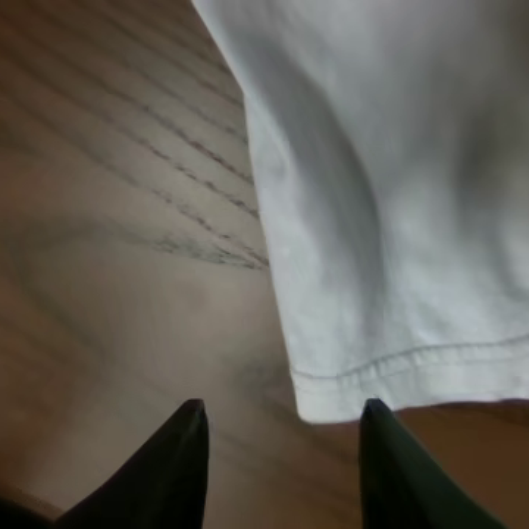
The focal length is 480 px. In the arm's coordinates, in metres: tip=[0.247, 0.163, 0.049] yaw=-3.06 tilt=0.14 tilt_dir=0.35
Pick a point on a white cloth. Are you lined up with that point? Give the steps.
White cloth: at (506, 141)
Spot straight below the gripper: (312, 287)
Offset right in the picture ≈ 0.047 m
Offset up in the picture ≈ 0.047 m
Picture right, in the arm's axes = (cos(yaw), sin(yaw)) = (cos(-3.06), sin(-3.06)) = (-0.997, -0.082)
Picture up, in the arm's axes = (-sin(yaw), cos(yaw)) = (0.082, -0.997)
Move = offset right · picture right + offset up · picture up = 0.047 · (-0.997, -0.082) + 0.047 · (0.082, -0.997) = (-0.043, -0.051) m
New position = tip + move = (0.247, 0.163) + (-0.043, -0.051) = (0.204, 0.112) m
Length of the move = √((-0.043)² + (-0.051)²) = 0.067 m
Lined up (within 0.02 m)? 0.067 ≥ 0.02, so no
